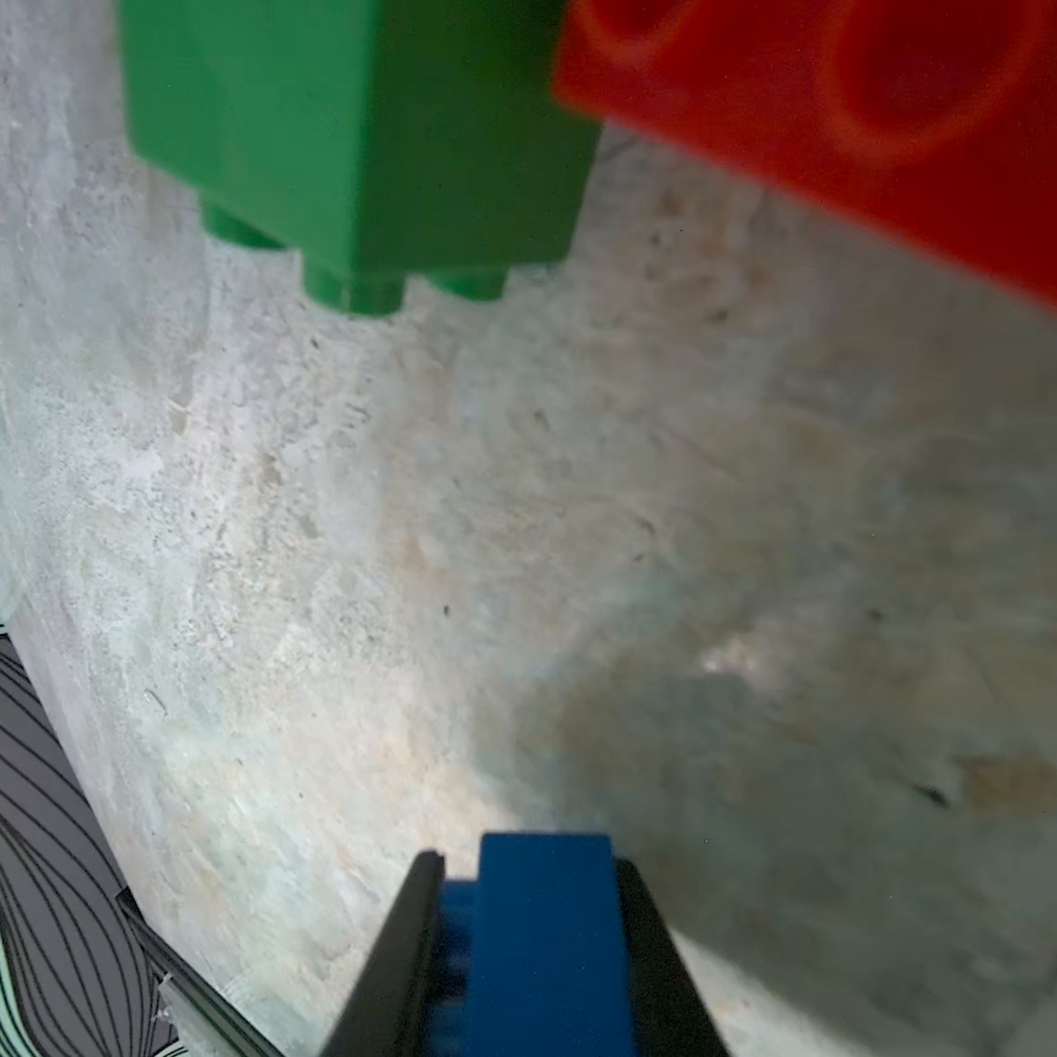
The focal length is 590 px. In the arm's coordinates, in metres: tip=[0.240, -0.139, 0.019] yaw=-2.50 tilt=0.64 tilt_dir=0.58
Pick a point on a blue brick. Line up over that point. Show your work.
Blue brick: pixel (543, 943)
Spot straight below the gripper: (557, 825)
Error right in the picture: about 0.014 m (as if seen from straight overhead; perspective puts the point's pixel left of the landing spot)
Error up in the picture: about 0.016 m (as if seen from straight overhead; perspective puts the point's pixel below the landing spot)
Picture right, in the arm's axes = (cos(yaw), sin(yaw)) = (cos(-2.50), sin(-2.50)) = (-0.801, -0.598)
Picture up, in the arm's axes = (-sin(yaw), cos(yaw)) = (0.598, -0.801)
Move = error right * picture right + error up * picture up = 0.014 * (-0.801, -0.598) + 0.016 * (0.598, -0.801) = (-0.002, -0.021) m
Target = tip + move = (0.240, -0.139) + (-0.002, -0.021) = (0.238, -0.160) m
Length of the move = sqrt((-0.002)^2 + (-0.021)^2) = 0.021 m
Already lined up (within 0.02 m)? 0.021 >= 0.02, so no
